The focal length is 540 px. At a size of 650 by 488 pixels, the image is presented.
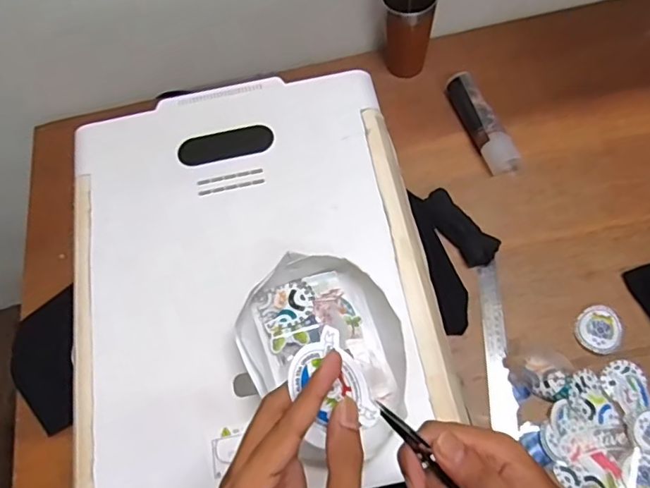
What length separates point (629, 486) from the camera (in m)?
0.637

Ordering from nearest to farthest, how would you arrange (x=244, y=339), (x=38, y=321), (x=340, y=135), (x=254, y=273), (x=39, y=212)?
(x=244, y=339) → (x=254, y=273) → (x=340, y=135) → (x=38, y=321) → (x=39, y=212)

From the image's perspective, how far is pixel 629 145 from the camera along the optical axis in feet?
2.752

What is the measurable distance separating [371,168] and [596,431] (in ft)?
1.398

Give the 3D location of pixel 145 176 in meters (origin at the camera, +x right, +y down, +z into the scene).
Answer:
(-0.226, -0.085, 0.675)

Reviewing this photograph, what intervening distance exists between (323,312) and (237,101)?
31.8cm

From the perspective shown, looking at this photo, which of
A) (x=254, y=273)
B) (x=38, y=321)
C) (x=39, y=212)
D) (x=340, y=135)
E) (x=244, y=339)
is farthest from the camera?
(x=39, y=212)

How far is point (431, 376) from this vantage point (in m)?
0.553

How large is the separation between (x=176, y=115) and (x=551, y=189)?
1.833ft

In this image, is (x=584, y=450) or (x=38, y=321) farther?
(x=38, y=321)

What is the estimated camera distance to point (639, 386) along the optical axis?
68.0 centimetres

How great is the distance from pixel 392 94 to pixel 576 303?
0.473m

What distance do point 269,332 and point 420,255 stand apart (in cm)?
19.4

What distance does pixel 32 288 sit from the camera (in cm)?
80.7

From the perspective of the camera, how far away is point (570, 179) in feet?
2.693

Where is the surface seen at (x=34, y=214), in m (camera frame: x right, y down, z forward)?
(-0.468, -0.048, 0.864)

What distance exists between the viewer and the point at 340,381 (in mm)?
312

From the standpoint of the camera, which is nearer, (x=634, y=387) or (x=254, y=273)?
(x=254, y=273)

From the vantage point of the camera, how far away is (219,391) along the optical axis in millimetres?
561

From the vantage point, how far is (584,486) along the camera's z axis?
0.642 meters

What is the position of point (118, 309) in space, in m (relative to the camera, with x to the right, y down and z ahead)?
(-0.232, 0.073, 0.603)

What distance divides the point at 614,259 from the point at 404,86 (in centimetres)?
45.5

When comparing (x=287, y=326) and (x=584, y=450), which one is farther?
(x=584, y=450)
